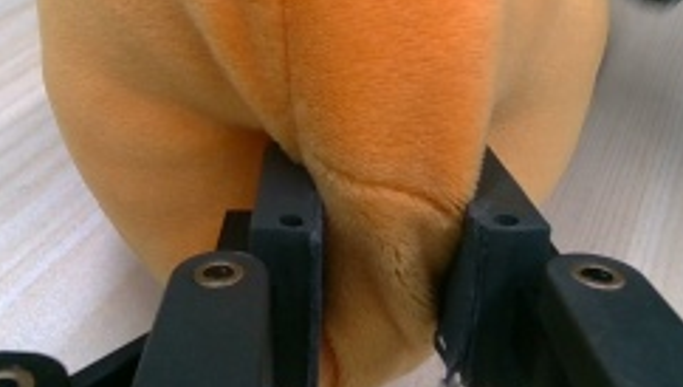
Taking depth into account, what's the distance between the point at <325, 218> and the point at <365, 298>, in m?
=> 0.013 m.
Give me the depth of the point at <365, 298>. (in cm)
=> 8.9 cm.
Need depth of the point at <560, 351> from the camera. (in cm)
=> 6.7 cm.
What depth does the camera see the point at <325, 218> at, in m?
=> 0.084 m.
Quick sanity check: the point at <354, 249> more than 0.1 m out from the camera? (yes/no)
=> No.
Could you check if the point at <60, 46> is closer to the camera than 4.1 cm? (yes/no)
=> No.
